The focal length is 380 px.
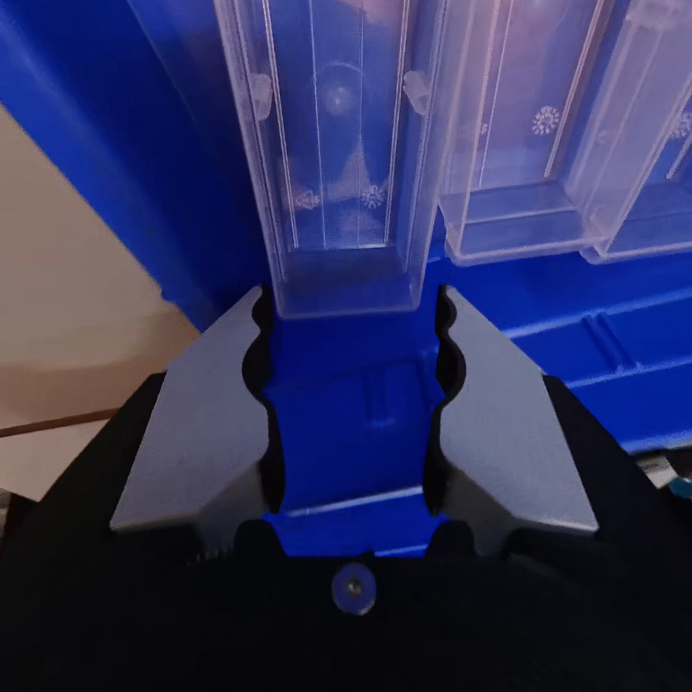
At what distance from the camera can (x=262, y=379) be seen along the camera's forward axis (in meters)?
0.109

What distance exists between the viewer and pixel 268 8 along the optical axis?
0.103 meters

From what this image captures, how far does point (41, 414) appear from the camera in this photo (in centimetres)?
26.2

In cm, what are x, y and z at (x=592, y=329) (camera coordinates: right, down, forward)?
(9.7, -0.7, 14.9)

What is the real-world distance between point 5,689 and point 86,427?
0.276 meters

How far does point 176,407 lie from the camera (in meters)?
0.083

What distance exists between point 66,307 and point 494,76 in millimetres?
213

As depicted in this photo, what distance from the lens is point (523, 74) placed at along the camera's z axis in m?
0.127

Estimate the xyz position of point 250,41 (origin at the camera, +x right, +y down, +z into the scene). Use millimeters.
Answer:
(-27, -88, 105)

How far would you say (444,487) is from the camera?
7.4 centimetres

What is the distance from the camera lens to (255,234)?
0.161 meters

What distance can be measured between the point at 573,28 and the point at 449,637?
0.167m

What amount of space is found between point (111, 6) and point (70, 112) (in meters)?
0.040

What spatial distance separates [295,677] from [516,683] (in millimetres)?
24

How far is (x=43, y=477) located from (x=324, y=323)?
1.089 ft

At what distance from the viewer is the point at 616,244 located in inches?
5.61

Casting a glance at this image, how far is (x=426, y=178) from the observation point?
0.131 m

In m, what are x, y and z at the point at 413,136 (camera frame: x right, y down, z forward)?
(0.024, -0.074, 0.129)
